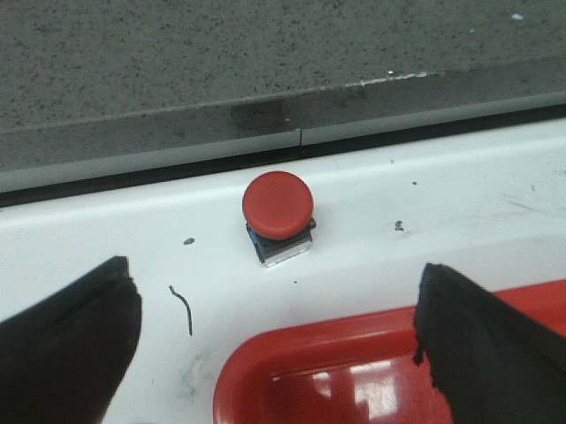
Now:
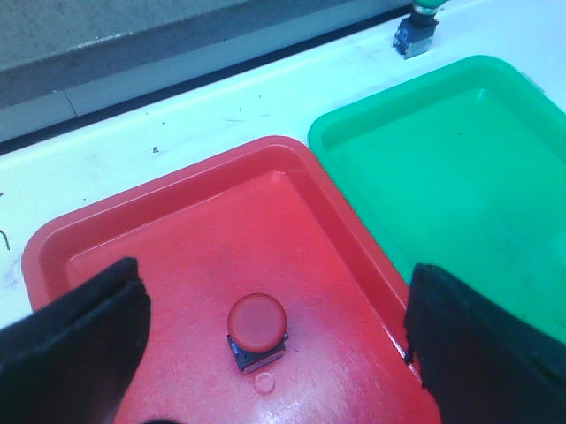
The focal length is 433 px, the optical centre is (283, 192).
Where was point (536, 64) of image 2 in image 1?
out of view
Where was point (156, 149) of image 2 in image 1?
[399, 226]
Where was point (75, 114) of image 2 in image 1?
[300, 142]
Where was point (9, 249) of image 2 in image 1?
[191, 334]
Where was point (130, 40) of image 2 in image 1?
[435, 81]
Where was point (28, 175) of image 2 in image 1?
[230, 221]
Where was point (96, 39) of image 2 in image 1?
[390, 76]
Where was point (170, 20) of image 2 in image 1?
[509, 60]
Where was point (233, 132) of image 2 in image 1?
[518, 228]
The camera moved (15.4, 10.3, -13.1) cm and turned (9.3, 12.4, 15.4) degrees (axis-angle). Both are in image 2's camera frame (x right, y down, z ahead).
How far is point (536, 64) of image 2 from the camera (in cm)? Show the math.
In image 1: out of view, so can't triangulate
Estimated depth: about 52.8 cm
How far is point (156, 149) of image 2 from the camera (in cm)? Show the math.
In image 1: (399, 226)
Lens distortion: small
Without the rotation = (399, 226) rotated by (-9.3, -12.4, -15.4) degrees = (319, 276)
Shift in x = 319 - 156 = 163 px
Pixels from centre = 319 - 283 = 36 px
Depth = (focal length * move right - pixels from centre * move ahead) / shift = (433 * 15.4 - 36 * (-13.1)) / 163 = (6668.2 - (-471.6)) / 163 = 7139.8 / 163 = 43.8 cm
